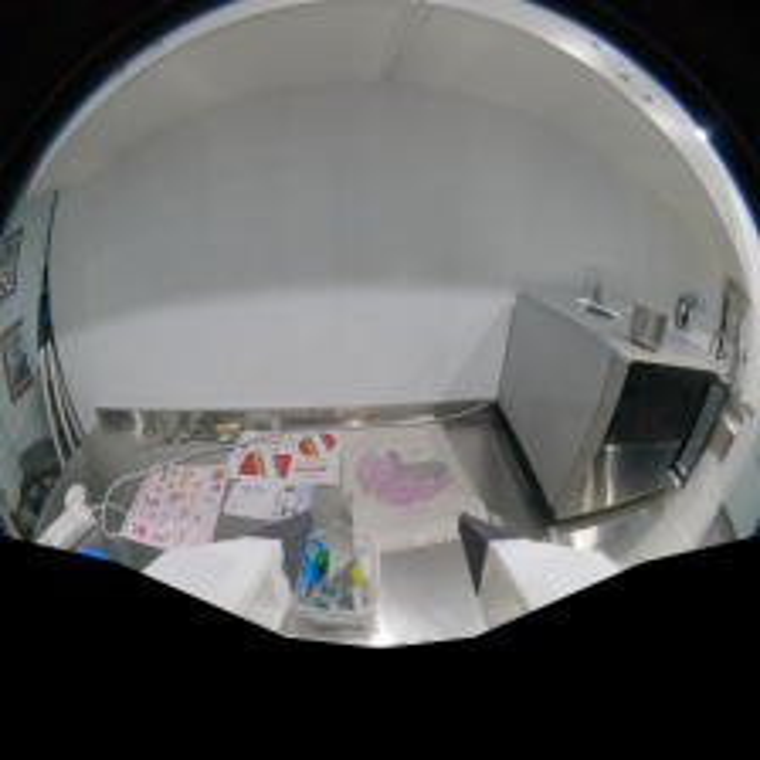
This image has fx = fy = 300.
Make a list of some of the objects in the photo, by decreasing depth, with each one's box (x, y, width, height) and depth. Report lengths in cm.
white paper with puzzle print: [343, 424, 146, 129], 48.2 cm
white paper with puzzle print: [224, 478, 88, 44], 43.8 cm
pink sticker sheet: [122, 465, 105, 85], 40.3 cm

